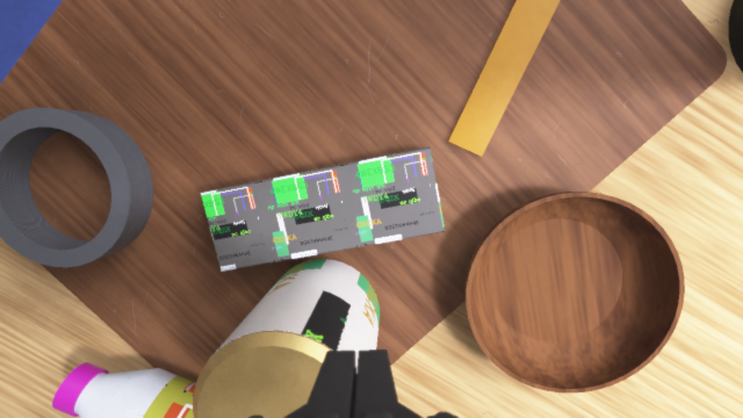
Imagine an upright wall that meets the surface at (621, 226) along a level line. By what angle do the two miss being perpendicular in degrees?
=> 42°
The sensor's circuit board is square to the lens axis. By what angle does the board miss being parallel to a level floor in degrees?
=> 10°
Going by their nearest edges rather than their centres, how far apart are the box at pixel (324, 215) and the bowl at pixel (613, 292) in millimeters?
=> 21 mm
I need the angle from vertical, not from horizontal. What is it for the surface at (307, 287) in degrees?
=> 0°
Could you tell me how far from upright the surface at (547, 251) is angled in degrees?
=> 90°
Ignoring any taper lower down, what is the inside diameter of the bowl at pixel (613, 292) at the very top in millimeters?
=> 115 mm
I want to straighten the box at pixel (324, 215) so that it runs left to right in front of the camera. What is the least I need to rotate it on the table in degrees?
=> 11°
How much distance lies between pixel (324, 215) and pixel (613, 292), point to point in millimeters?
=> 187 mm
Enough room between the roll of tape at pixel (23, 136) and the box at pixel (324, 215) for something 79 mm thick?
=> Nope
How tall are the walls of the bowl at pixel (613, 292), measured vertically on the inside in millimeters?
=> 25 mm
